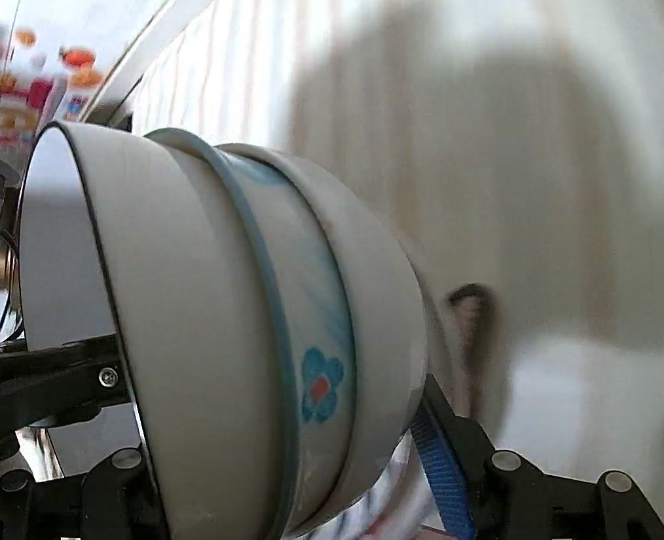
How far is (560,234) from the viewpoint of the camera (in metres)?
0.135

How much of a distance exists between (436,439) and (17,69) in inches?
26.26

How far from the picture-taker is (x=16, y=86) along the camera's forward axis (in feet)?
1.440

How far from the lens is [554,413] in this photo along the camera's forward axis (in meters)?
0.130

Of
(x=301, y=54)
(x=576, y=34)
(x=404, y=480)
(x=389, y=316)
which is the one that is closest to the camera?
(x=389, y=316)

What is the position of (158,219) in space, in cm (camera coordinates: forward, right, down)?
(6.7, -3.1, -0.9)

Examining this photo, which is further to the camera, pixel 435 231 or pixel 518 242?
pixel 435 231

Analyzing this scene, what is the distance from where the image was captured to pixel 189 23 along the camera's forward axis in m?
0.380

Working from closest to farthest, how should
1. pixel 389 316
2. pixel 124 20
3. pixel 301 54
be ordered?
pixel 389 316
pixel 301 54
pixel 124 20

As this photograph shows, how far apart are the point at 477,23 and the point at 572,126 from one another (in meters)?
0.071

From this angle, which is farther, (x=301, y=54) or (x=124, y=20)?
(x=124, y=20)

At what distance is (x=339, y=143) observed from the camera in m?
0.217

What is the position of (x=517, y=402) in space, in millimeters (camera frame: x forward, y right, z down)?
(142, 75, 52)

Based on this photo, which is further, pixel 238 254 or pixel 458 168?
pixel 458 168

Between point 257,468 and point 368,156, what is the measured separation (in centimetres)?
16.6

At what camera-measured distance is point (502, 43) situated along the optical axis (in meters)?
0.149

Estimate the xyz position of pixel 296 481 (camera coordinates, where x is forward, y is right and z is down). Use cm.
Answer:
(7.6, -0.7, 4.5)

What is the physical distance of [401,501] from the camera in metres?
0.170

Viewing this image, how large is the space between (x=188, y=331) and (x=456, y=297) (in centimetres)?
12.7

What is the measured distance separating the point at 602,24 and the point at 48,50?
59.9 centimetres

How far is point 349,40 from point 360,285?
0.618ft

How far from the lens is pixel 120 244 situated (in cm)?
6.0

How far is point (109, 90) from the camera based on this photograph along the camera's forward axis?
19.97 inches
